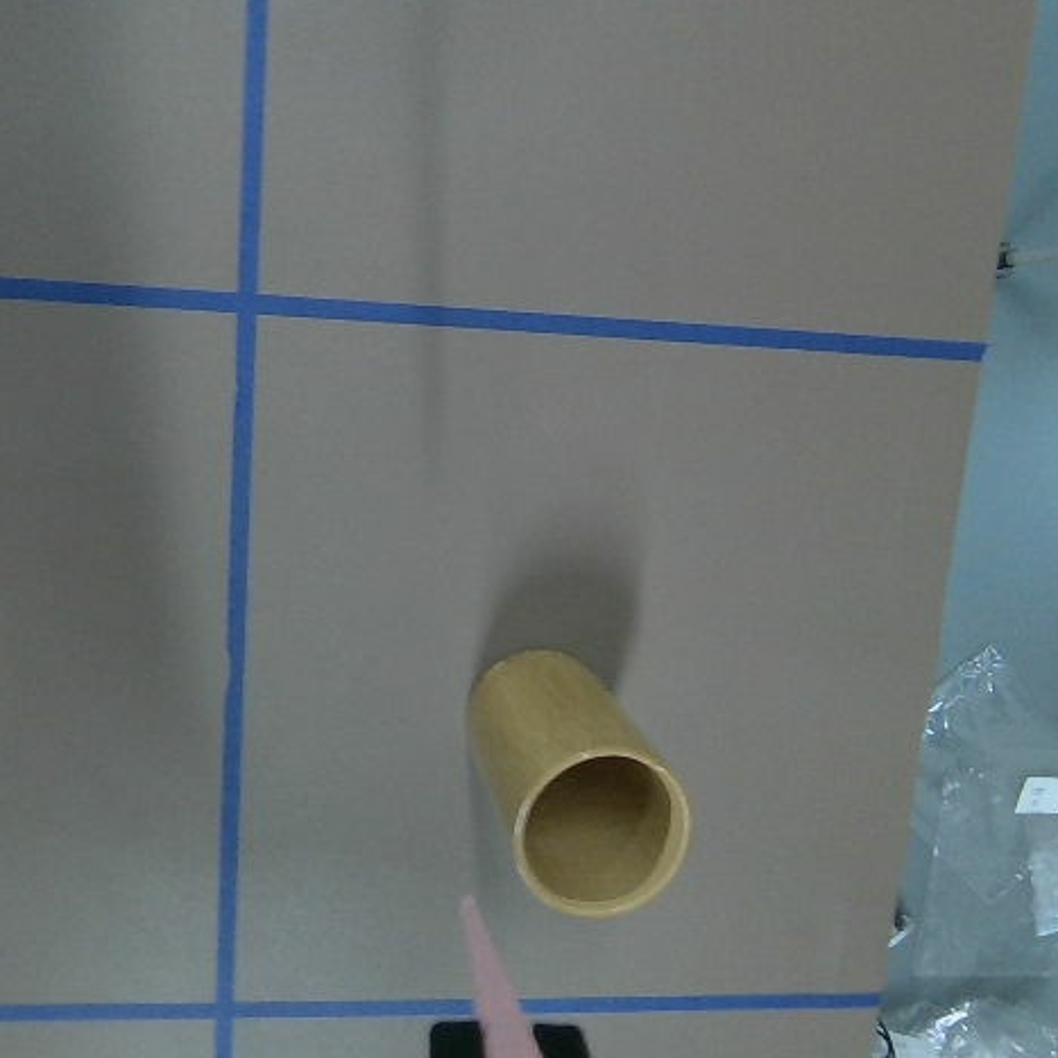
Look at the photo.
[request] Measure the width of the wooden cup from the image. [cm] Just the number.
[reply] 7.8
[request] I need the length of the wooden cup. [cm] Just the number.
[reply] 14.0
